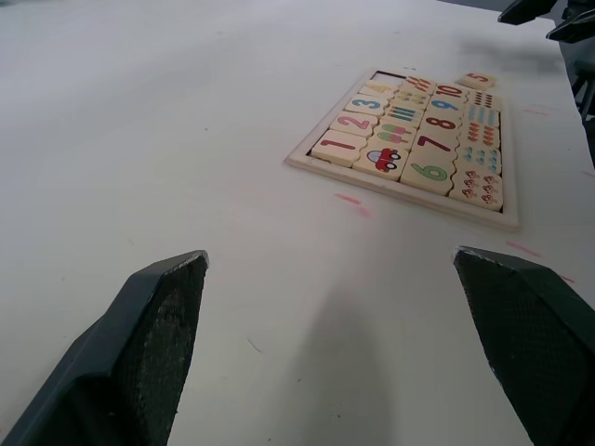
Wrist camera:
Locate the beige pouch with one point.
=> No beige pouch in view, so I can't say.
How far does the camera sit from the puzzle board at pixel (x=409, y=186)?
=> Roughly 20.6 cm
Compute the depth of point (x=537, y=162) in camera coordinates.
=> Roughly 24.7 cm
